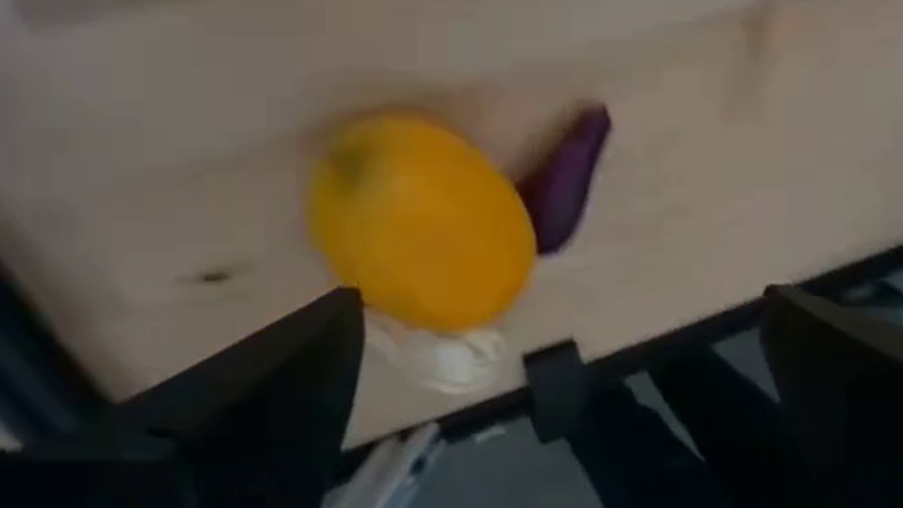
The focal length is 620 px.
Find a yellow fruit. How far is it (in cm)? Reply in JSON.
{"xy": [422, 233], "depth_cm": 17.1}
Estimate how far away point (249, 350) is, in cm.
7.6
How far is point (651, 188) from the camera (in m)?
0.257
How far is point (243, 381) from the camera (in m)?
0.068
